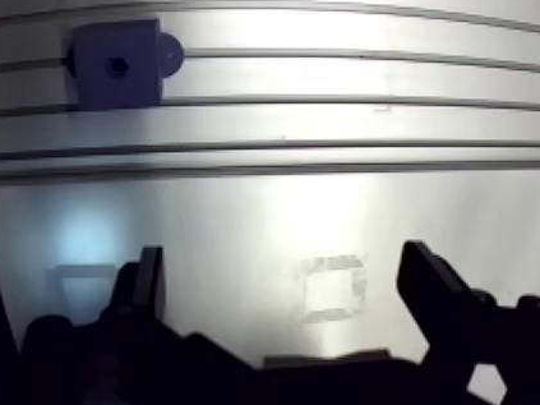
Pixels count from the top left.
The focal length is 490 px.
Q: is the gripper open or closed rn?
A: The gripper is open, with a wide gap between its fingers.
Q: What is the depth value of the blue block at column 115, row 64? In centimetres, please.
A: 40.9 cm
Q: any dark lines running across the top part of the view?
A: Yes, several of them.
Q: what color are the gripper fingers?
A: The gripper fingers are black.
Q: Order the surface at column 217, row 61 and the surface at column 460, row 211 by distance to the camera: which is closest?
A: The surface at column 217, row 61
